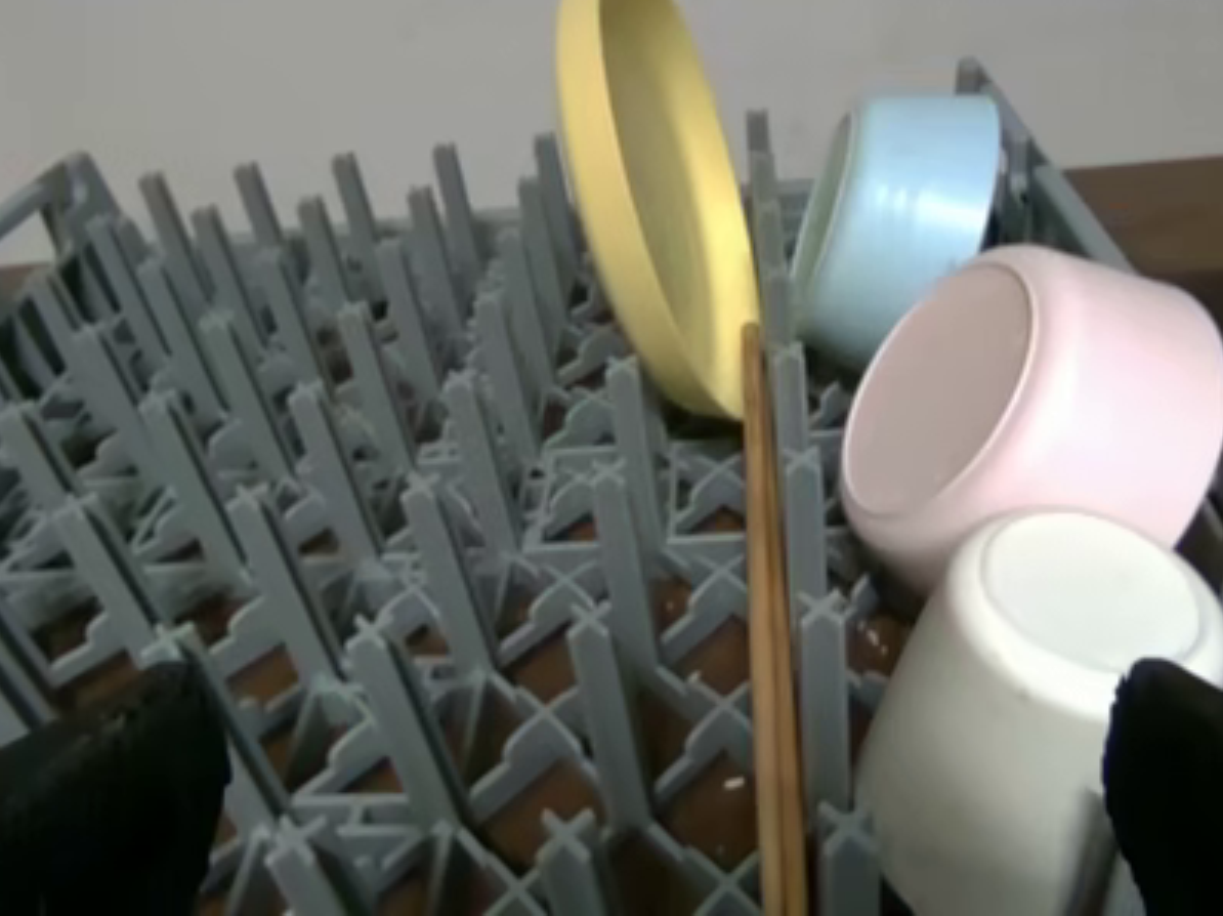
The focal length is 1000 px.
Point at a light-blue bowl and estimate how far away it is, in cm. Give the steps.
Position in the image: (904, 192)
Opposite edges: (856, 367), (931, 98)
Size in the image = √((931 - 856)² + (367 - 98)²) = 279 px
Actual size ≈ 10.1 cm
Depth = focal length × actual size / size in the image = 1000 × 10.1 / 279 = 36.2 cm
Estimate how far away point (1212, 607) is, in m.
0.20
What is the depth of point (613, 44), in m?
0.38
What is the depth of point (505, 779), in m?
0.29
